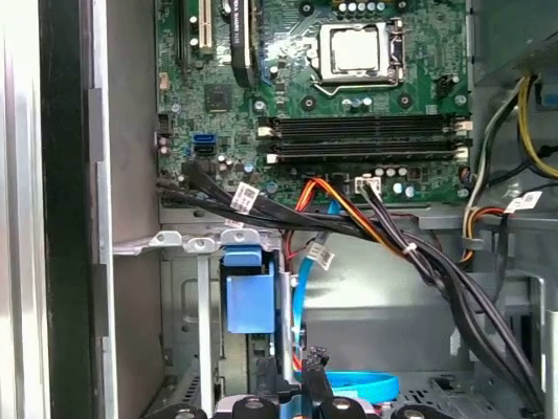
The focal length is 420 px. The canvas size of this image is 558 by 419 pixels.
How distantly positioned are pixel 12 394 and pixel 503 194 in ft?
1.467

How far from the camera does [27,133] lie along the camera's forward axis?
0.346 metres

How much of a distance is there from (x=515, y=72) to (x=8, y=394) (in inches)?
19.13

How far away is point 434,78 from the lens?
12.92 inches

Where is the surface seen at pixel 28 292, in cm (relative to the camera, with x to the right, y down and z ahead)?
(-21.6, 7.2, 34.7)

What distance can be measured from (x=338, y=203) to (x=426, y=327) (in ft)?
0.464

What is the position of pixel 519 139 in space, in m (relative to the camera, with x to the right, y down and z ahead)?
(0.176, -0.051, 0.306)

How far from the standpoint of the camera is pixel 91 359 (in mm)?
172

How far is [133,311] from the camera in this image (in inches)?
10.47

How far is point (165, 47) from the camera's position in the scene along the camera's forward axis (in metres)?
0.327

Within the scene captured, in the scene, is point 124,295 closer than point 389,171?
Yes

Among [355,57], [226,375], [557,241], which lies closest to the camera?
[226,375]

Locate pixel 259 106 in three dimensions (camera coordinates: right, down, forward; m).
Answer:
(-0.016, -0.081, 0.325)

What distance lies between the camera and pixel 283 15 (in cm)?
32.9

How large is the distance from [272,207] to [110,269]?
11.1 centimetres

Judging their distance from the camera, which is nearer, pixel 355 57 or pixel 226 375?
pixel 226 375

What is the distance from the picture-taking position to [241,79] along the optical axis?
283mm

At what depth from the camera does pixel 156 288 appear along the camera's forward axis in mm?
327

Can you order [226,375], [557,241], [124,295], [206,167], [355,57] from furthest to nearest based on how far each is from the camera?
[355,57], [206,167], [124,295], [557,241], [226,375]

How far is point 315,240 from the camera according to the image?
28.9 cm

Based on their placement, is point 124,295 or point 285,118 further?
point 285,118

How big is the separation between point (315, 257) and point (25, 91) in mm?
283

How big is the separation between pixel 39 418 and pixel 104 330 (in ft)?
0.828
